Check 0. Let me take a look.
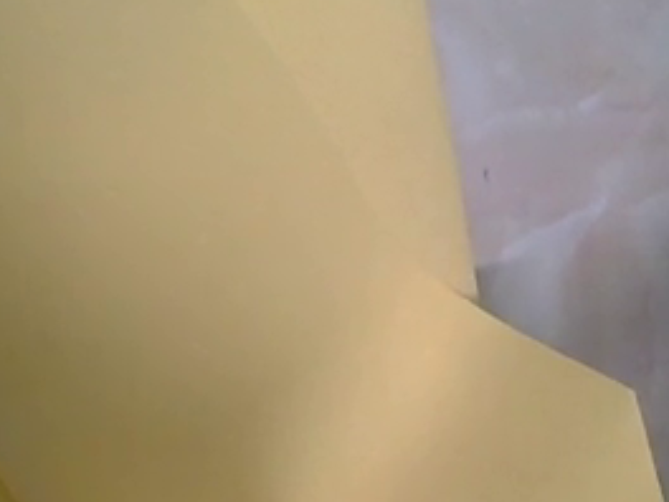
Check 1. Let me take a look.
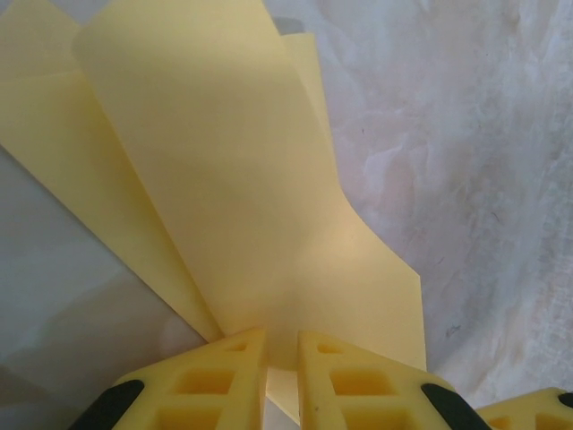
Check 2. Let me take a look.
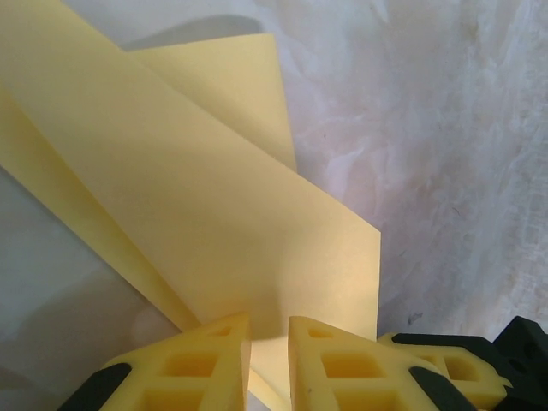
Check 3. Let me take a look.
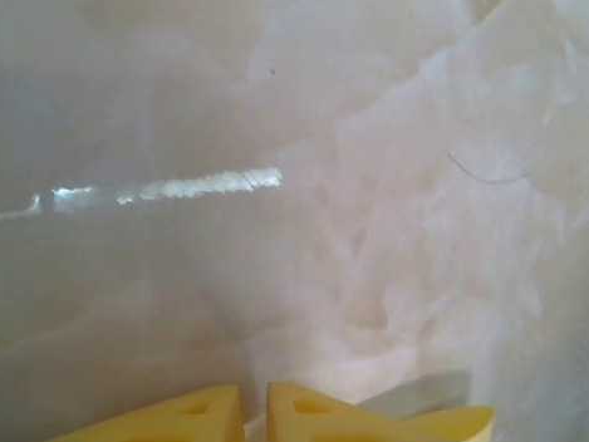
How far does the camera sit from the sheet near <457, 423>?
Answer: 13.0 centimeters
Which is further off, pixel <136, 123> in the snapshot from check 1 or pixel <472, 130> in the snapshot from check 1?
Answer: pixel <472, 130> in the snapshot from check 1
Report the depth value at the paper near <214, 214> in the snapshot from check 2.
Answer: 7.8 centimeters
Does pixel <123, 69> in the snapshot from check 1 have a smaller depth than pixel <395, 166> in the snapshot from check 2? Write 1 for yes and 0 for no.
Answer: 1
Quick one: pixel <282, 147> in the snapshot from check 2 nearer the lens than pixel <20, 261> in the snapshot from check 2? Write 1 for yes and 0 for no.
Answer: 0
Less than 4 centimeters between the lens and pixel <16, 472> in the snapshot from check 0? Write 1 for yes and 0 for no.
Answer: 0
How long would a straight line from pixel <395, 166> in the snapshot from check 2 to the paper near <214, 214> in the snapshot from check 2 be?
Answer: 9.7 centimeters
